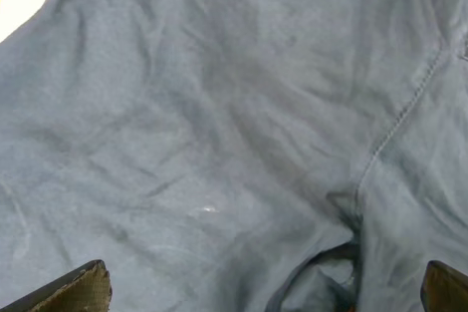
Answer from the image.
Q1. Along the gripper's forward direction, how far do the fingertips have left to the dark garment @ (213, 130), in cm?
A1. 13.6 cm.

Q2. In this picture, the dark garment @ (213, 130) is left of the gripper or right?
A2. Left.

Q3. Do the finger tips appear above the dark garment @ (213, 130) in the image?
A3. No.

